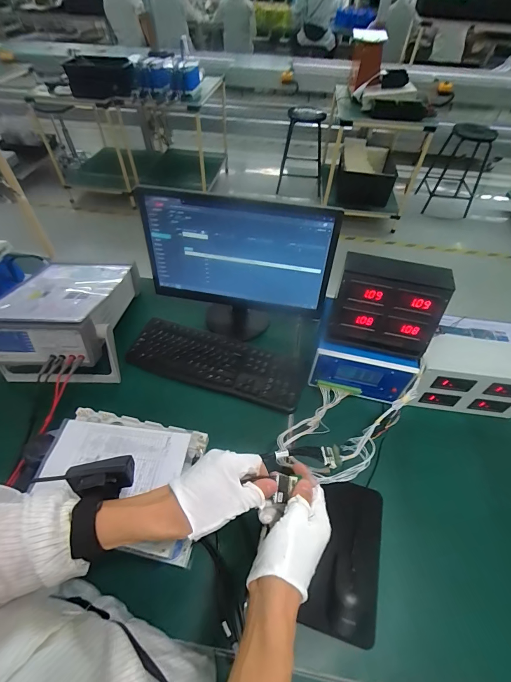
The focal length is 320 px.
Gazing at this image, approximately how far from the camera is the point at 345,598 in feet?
1.69

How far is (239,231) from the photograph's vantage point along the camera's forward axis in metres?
0.71

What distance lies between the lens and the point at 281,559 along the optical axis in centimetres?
30.9

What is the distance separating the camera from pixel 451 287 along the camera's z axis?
1.826 feet

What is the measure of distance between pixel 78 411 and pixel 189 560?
1.051 ft

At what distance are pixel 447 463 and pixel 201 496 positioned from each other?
603mm

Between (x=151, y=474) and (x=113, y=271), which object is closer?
(x=151, y=474)

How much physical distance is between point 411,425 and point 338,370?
0.20 metres

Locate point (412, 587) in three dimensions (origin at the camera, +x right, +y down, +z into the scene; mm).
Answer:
(273, 430, 562)

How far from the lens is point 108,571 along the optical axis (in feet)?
1.69

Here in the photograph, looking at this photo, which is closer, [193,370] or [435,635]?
[435,635]

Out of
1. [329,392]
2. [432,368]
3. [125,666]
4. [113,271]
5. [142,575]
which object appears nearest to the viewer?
[125,666]

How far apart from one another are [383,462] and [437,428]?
16.3cm

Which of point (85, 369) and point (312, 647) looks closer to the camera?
point (312, 647)

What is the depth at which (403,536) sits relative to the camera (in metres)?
0.61

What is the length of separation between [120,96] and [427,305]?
2518mm

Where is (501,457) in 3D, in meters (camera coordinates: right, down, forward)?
(0.557, 0.263, 0.731)

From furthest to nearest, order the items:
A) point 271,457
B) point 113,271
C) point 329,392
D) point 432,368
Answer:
point 113,271 → point 329,392 → point 432,368 → point 271,457

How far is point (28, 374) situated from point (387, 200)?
2348 mm

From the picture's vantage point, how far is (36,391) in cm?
98.9

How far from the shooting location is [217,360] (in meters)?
0.80

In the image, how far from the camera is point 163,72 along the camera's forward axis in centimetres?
221.1

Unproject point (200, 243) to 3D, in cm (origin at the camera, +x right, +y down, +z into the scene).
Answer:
(-12.9, -22.8, 75.0)
